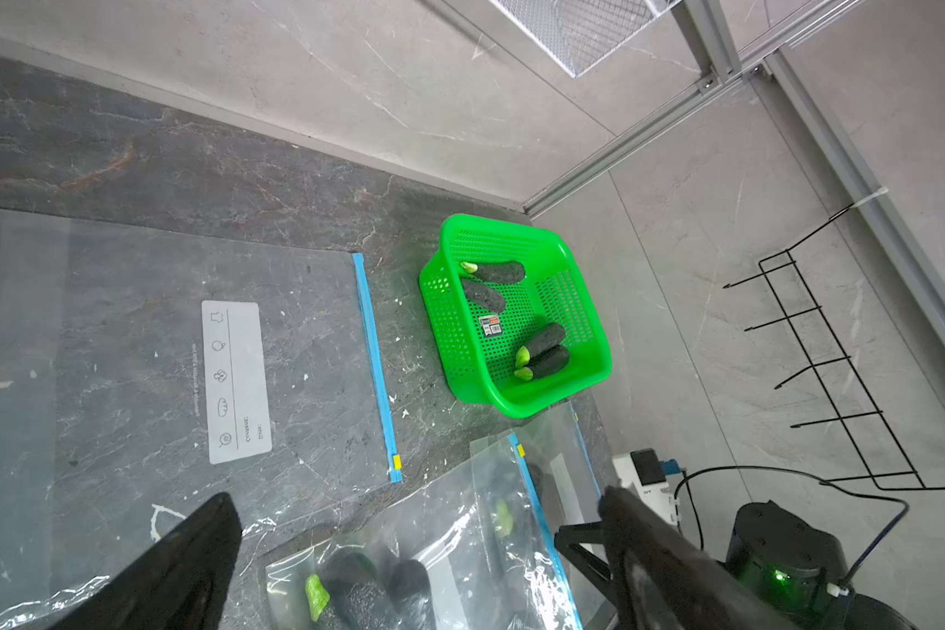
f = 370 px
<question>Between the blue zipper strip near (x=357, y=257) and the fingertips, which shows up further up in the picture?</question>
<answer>The blue zipper strip near (x=357, y=257)</answer>
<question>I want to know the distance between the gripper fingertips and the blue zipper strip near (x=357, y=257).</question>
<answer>42.1 cm</answer>
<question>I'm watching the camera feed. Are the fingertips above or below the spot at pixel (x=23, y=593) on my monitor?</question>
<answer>Above</answer>
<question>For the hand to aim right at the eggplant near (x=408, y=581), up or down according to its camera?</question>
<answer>Down</answer>
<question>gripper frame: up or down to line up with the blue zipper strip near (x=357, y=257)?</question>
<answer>Down</answer>
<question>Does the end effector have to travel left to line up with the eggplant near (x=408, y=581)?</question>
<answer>Yes</answer>
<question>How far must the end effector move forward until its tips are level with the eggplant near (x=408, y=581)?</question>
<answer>16.0 cm</answer>
